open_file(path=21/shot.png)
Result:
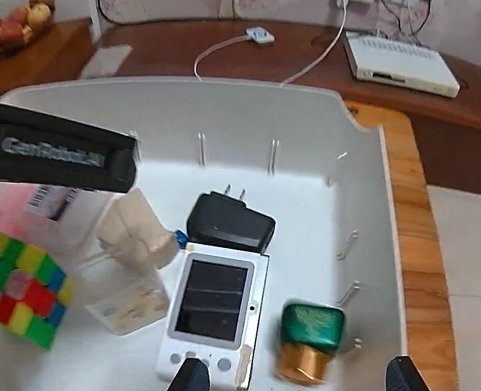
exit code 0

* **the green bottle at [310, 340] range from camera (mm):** 177
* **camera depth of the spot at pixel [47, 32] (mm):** 953
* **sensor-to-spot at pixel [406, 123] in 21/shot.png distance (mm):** 355
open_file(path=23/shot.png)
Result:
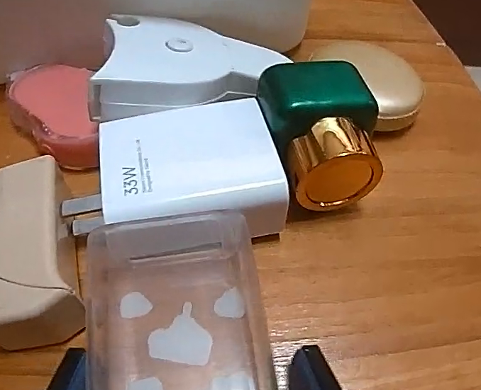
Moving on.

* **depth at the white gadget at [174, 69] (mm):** 149
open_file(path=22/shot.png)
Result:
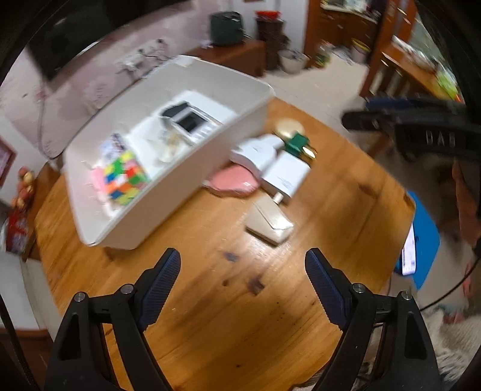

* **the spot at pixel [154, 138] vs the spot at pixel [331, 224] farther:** spot at pixel [154, 138]
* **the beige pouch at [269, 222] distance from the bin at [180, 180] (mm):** 113
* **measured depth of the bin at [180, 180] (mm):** 203
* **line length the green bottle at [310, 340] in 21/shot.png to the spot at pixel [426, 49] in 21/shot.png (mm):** 1141
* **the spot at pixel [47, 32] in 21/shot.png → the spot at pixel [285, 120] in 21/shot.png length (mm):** 1090
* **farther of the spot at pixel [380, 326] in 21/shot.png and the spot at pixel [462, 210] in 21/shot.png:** spot at pixel [462, 210] in 21/shot.png
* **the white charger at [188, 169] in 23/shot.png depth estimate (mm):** 130
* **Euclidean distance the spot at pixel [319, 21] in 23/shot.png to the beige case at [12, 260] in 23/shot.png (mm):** 198
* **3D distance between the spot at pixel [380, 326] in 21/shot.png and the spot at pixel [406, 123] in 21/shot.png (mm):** 271
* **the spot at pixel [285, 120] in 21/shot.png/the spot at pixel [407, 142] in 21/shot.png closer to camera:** spot at pixel [285, 120] in 21/shot.png
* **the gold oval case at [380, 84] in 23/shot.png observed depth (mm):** 173
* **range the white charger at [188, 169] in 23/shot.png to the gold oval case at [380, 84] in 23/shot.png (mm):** 94
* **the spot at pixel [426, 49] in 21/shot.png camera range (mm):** 990
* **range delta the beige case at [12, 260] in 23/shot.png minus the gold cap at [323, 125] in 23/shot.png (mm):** -20
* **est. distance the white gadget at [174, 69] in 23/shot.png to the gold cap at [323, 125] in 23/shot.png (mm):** 55
